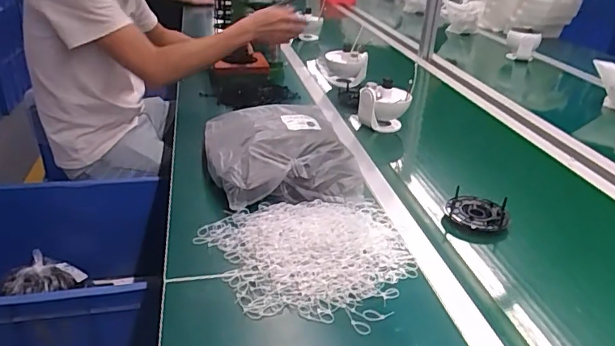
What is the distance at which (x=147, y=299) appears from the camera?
88.9 centimetres

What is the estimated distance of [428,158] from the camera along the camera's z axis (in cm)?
172.5

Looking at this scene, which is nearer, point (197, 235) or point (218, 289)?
point (218, 289)

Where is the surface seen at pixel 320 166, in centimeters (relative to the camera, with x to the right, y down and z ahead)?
(2.3, -1.2, 84.5)

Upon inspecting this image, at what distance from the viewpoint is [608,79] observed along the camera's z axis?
1354mm

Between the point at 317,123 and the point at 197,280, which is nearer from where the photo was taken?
the point at 197,280

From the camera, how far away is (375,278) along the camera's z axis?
0.66 metres

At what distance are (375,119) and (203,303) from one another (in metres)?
0.66

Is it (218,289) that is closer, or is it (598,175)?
(218,289)

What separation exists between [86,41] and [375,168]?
73.8 centimetres

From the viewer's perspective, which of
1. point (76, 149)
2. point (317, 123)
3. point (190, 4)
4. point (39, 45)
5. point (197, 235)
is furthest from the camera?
point (190, 4)

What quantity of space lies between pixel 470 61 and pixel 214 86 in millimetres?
1500

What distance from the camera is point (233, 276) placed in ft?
2.15

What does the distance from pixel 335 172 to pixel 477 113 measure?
33.00 inches

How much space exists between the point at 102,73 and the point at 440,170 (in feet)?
3.58

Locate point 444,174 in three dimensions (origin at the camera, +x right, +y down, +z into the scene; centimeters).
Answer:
(46.2, 0.4, 165.8)

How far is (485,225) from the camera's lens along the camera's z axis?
2.552 ft

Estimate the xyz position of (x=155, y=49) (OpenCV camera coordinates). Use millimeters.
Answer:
(-368, -300, 1195)

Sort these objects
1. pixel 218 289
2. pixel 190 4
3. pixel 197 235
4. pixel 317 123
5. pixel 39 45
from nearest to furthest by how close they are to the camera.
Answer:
1. pixel 218 289
2. pixel 197 235
3. pixel 317 123
4. pixel 39 45
5. pixel 190 4

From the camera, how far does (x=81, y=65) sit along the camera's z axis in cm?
119.1

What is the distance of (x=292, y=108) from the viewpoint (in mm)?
1010

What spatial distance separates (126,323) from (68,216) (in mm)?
411

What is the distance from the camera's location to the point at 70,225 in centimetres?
120.3
